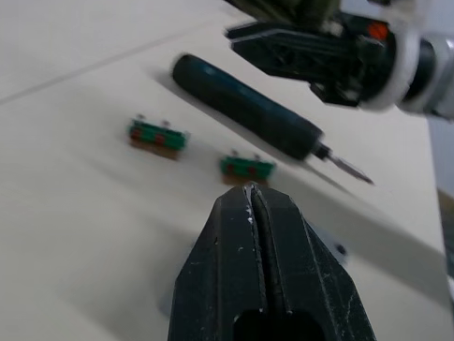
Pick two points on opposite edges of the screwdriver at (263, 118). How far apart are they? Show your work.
Actual span ≈ 23.7 cm
Edge pixels: (174, 66), (372, 182)
Span in the image = √((372 - 174)² + (182 - 66)²) = 229 px
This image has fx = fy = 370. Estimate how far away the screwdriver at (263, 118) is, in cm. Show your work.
Distance = focal length · actual span / span in the image = 370 · 23.7 / 229 = 38.3 cm
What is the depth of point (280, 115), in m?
0.363
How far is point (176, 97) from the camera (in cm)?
37.5
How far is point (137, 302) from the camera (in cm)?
20.2
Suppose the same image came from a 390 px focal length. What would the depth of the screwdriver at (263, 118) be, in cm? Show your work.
Distance = focal length · actual span / span in the image = 390 · 23.7 / 229 = 40.4 cm
